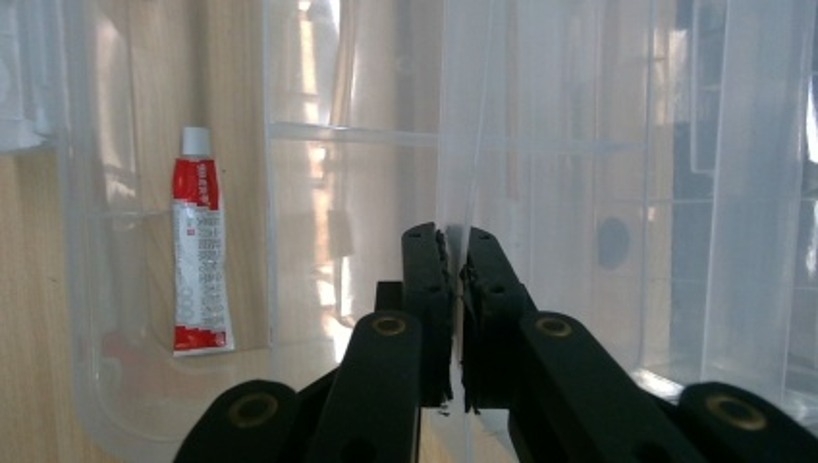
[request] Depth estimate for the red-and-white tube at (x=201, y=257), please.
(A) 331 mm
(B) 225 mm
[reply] B
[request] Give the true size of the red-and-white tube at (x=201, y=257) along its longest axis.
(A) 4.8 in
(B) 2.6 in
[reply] A
